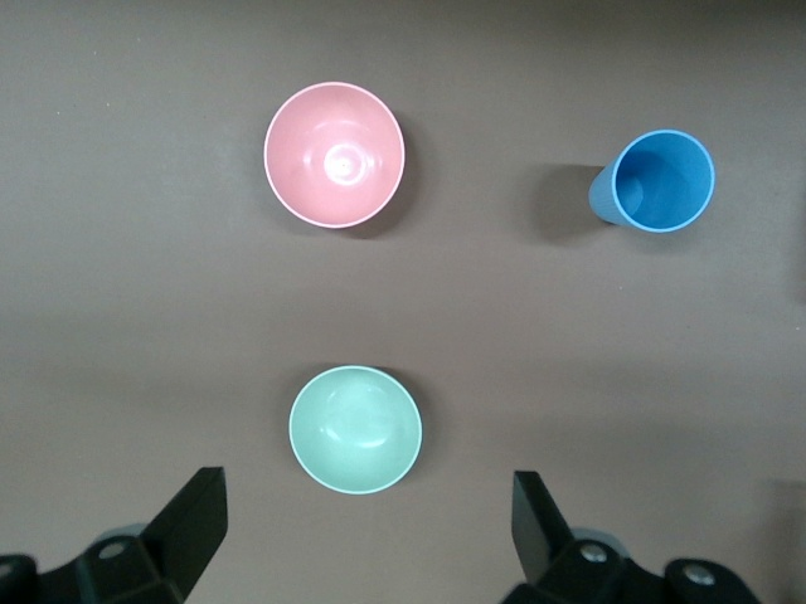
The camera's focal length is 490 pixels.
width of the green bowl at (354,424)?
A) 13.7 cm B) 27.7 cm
A)

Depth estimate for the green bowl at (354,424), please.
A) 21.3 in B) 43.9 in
A)

